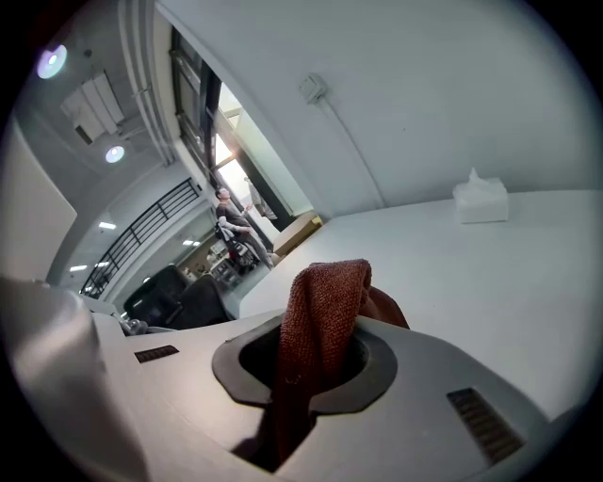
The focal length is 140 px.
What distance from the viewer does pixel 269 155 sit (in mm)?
1267

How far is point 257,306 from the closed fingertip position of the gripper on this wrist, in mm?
386

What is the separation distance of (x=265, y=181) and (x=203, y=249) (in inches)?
144.81

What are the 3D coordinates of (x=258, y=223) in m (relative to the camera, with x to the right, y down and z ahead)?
(-1.041, -0.339, 2.990)

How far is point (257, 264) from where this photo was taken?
3.611 meters

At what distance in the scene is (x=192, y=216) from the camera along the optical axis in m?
3.712

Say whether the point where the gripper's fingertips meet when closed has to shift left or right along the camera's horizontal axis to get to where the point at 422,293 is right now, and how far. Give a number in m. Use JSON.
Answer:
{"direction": "right", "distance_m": 0.179}

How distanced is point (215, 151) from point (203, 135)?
403mm

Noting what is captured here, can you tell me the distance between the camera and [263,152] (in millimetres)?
1299

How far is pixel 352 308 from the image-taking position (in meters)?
0.068

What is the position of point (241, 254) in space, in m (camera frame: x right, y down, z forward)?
(-1.641, 0.392, 3.403)

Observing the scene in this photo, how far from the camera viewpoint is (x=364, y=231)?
1.401 feet

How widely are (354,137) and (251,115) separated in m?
0.575

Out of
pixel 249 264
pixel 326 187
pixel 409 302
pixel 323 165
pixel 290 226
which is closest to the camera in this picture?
pixel 409 302

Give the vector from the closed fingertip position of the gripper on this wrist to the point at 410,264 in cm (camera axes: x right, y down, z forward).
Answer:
(19.6, -0.7, 11.9)

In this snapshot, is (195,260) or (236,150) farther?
(195,260)

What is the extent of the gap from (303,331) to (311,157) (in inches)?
25.58

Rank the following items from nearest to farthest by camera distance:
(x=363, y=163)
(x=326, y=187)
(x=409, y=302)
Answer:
(x=409, y=302), (x=363, y=163), (x=326, y=187)

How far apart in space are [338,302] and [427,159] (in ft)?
1.539

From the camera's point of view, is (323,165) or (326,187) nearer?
(323,165)

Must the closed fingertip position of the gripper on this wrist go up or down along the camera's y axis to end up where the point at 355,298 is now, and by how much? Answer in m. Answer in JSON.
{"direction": "up", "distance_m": 0.021}

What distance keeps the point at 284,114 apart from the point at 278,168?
0.848 m

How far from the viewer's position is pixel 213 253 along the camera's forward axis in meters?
3.675

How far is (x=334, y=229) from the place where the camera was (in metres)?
0.582

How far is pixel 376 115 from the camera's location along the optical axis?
0.313 metres

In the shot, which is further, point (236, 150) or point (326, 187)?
point (236, 150)

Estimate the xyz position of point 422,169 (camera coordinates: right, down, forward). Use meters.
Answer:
(0.339, -0.203, 0.324)
